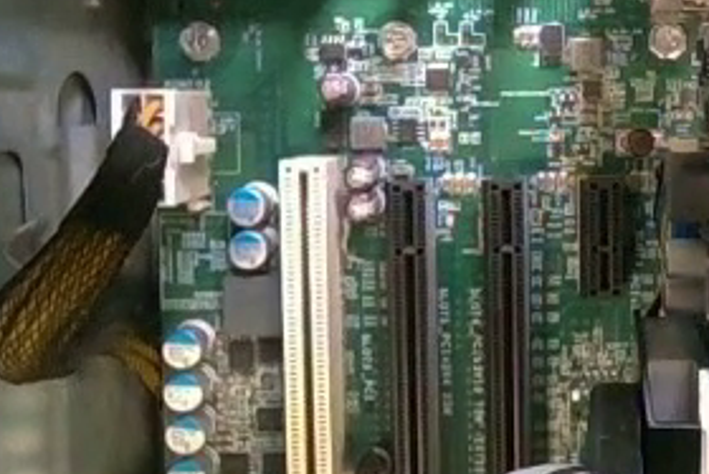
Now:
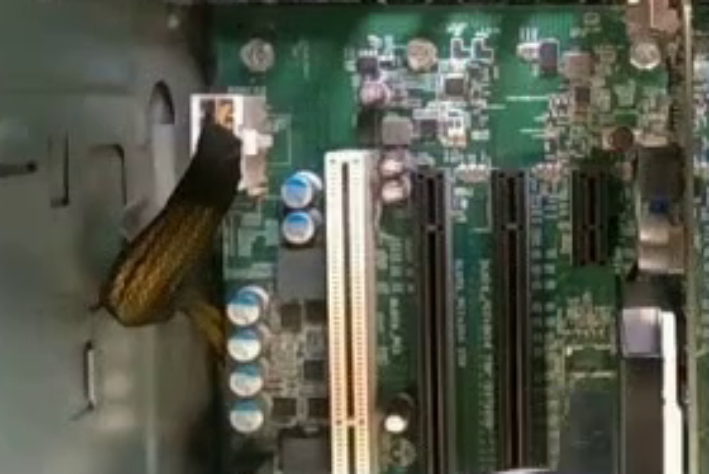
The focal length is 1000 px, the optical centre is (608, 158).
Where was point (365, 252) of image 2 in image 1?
[330, 278]
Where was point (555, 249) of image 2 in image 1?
[559, 275]
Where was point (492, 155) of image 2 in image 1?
[483, 162]
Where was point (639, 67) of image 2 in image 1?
[660, 56]
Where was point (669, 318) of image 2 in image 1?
[707, 375]
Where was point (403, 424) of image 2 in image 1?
out of view
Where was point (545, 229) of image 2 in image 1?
[548, 250]
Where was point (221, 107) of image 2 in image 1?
[148, 104]
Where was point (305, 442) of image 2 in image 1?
out of view
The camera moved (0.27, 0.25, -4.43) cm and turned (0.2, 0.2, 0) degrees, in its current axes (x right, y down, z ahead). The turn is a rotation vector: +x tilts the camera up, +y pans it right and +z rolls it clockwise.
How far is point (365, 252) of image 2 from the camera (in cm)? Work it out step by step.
Match in image 1: (330, 278)
Lens distortion: small
With the camera's turn undone = (330, 278) rotated by (-0.2, -0.2, 0) degrees = (326, 282)
Disparity in x = 326 - 365 = -39 px
Pixels from centre = 326 - 608 = -282 px
Depth = (focal length × move right - pixels from centre × move ahead) / disparity = (1000 × 0.27 - (-282) × (-4.43)) / (-39) = (270 - 1249.26) / (-39) = -979.26 / (-39) = 25.1 cm
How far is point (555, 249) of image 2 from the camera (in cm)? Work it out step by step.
Match in image 1: (559, 275)
Lens distortion: small
With the camera's turn undone = (559, 275) rotated by (-0.2, -0.2, 0) degrees = (555, 279)
Disparity in y = 279 - 249 = 30 px
Pixels from centre = 279 - 158 = 121 px
Depth = (focal length × move down - pixels from centre × move ahead) / disparity = (1000 × 0.25 - 121 × (-4.43)) / 30 = (250 - (-536.03)) / 30 = 786.03 / 30 = 26.2 cm
